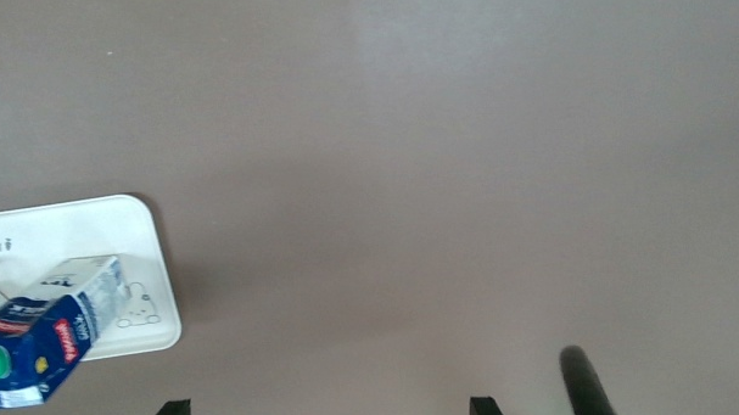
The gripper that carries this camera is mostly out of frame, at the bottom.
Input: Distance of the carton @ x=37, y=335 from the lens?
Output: Around 44.7 cm
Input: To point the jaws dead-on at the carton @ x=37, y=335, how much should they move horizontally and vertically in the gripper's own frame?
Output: Left 29.8 cm, down 7.0 cm
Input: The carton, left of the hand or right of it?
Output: Left
